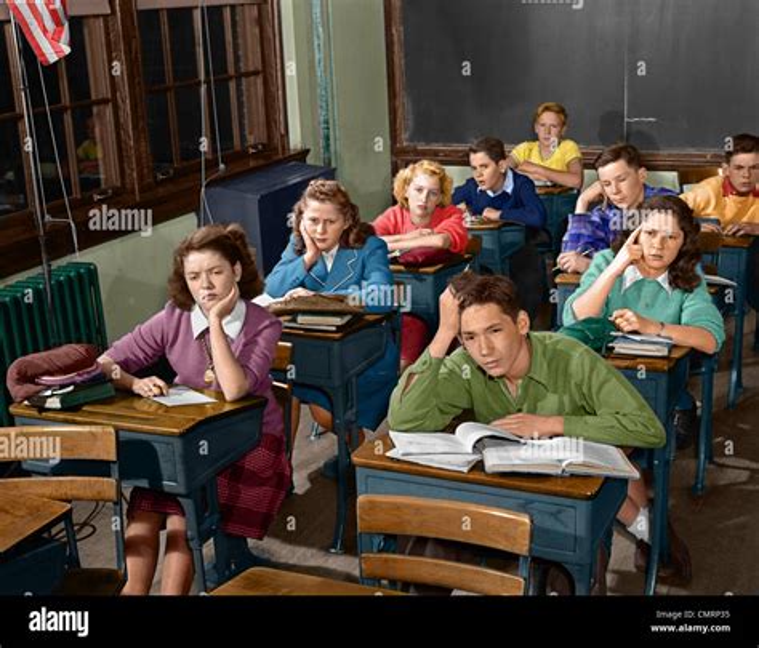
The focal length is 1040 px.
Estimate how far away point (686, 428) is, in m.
4.223
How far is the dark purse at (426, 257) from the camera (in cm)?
484.0
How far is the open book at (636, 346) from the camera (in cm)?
336.7
